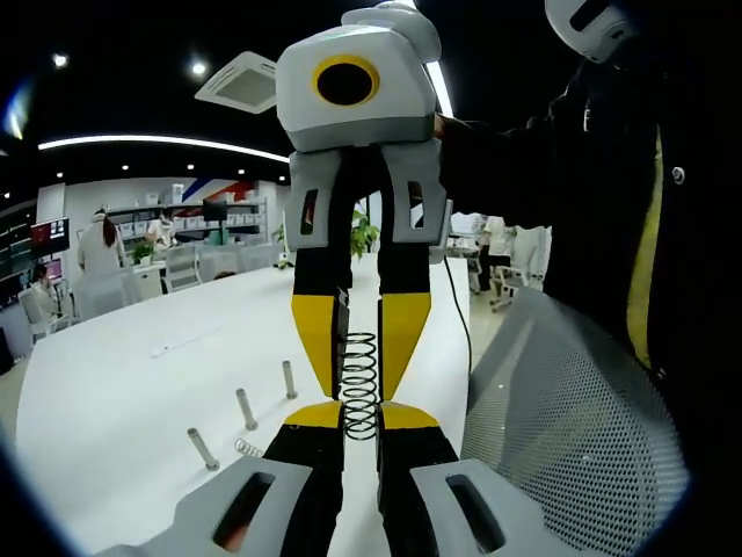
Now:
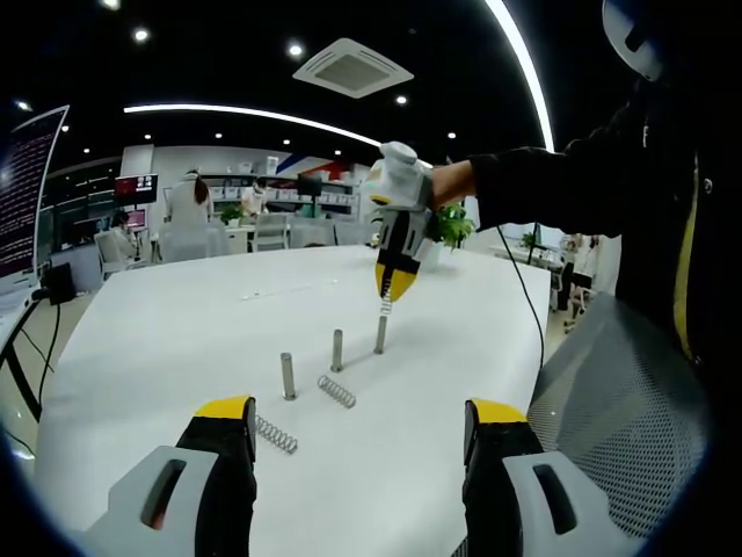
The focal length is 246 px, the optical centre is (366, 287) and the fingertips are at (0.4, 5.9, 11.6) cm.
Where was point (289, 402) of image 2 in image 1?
[213, 472]
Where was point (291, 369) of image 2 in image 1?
[202, 442]
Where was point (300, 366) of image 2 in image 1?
[216, 431]
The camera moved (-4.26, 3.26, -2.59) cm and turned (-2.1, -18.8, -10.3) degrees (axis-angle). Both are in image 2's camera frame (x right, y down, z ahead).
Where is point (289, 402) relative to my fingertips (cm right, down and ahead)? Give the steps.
In image 1: (213, 472)
Lens distortion: too large to triangulate
Depth by eye ≈ 24.6 cm
Right of the camera ≈ -8.7 cm
Down from the camera ≈ 12.8 cm
From the fingertips = (right, down, depth) - fingertips = (-8.7, 12.8, 24.6) - (0.4, 5.9, 11.6) = (-9.1, 6.9, 13.0) cm
Between the fingers? no
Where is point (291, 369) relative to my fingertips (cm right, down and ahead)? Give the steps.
In image 1: (202, 442)
Lens distortion: too large to triangulate
Depth by eye ≈ 24.2 cm
Right of the camera ≈ -8.0 cm
Down from the camera ≈ 8.6 cm
From the fingertips = (right, down, depth) - fingertips = (-8.0, 8.6, 24.2) - (0.4, 5.9, 11.6) = (-8.4, 2.7, 12.6) cm
Between the fingers? no
